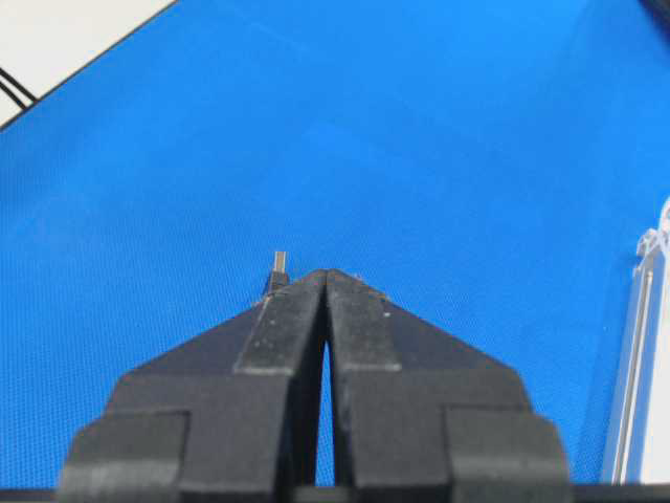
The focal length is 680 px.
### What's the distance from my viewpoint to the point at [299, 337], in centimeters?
That's 11.0 centimeters.

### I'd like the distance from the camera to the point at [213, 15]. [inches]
Looks like 14.3 inches.

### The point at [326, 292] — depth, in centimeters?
Around 14.2 centimeters.

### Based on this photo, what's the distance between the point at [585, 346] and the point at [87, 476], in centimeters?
Around 24.5 centimeters.

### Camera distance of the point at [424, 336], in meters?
I'd say 0.108 meters.

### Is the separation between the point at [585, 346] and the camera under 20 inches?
Yep

